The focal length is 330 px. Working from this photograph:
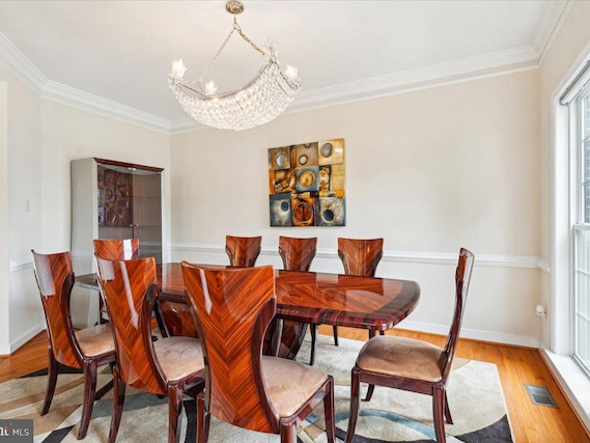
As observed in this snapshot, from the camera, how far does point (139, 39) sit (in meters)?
2.70

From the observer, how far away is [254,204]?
4287 millimetres

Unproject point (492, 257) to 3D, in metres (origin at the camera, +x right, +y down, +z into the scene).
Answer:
(1.82, 0.34, 3.08)

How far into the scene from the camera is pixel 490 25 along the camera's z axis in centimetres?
256

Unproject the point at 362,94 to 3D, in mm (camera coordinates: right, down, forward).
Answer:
(733, -1377, 3617)

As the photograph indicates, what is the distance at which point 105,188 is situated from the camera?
380cm

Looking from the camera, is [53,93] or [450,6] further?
[53,93]

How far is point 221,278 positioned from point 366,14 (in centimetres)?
224

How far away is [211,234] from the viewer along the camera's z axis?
4.65 m

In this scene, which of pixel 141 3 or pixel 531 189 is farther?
pixel 531 189

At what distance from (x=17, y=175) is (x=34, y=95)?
36.0 inches

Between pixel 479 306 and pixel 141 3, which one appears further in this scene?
pixel 479 306

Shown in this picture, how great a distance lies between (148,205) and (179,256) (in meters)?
0.91

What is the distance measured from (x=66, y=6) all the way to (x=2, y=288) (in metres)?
2.43

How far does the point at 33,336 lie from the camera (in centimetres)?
332

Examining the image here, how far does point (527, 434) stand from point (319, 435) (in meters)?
1.12

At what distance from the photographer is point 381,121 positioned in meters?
3.54

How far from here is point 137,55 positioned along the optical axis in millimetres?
2964

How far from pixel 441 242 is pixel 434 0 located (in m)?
2.04

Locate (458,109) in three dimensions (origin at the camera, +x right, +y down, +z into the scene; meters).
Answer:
(1.58, -1.08, 3.21)

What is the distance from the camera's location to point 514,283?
303 centimetres

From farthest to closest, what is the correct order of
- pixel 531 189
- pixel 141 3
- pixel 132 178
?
pixel 132 178 > pixel 531 189 > pixel 141 3

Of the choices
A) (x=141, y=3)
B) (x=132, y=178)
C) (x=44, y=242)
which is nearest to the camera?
(x=141, y=3)
